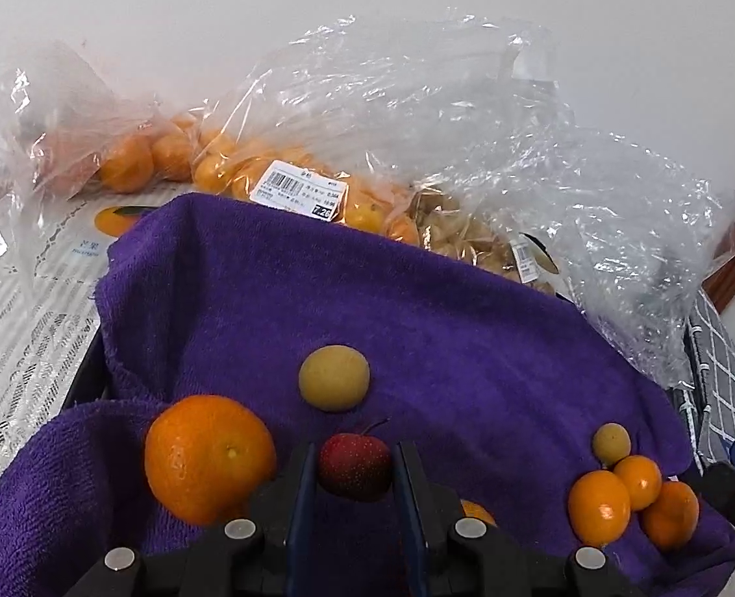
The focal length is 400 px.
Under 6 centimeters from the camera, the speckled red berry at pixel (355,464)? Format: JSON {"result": false}
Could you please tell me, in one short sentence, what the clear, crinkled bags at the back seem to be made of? They seem to be made of thin, transparent plastic.
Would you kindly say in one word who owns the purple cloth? Unknown
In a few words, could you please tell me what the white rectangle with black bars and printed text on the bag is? A barcode price label
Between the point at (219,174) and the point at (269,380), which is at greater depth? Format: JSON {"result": "point at (219,174)"}
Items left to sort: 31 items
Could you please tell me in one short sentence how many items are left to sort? There are 31 items left to sort.
